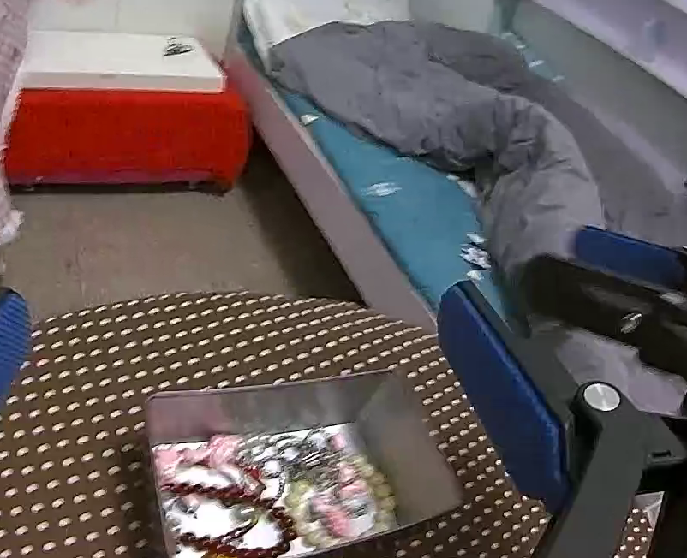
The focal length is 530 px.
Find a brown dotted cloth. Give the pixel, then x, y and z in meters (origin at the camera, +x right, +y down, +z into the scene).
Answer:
(77, 557), at (-0.122, 0.154, 0.223)

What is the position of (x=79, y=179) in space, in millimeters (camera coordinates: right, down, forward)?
(-717, -253, 1298)

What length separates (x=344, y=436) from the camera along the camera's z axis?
33.1cm

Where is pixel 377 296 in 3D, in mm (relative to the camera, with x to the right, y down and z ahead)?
(68, 36, 1060)

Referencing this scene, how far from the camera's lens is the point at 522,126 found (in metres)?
1.064

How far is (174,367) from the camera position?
1.080ft

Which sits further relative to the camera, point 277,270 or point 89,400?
point 277,270

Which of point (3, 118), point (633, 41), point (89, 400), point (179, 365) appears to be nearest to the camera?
point (89, 400)

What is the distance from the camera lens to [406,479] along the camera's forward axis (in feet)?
0.967

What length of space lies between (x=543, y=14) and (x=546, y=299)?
2.112 meters

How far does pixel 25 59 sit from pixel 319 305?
1175mm

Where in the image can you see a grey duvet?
(488, 110)

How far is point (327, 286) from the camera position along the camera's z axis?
148.2cm

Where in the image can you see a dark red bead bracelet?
[231, 498]

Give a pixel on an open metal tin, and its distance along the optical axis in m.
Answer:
(403, 437), 0.297 m

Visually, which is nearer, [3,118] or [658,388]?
[658,388]

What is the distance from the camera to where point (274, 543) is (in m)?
0.268

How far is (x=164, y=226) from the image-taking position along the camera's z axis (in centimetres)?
141.0

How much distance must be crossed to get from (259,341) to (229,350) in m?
0.024

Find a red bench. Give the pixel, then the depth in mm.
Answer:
(128, 127), 1258 mm

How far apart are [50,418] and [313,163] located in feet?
3.321

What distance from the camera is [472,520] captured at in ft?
1.048
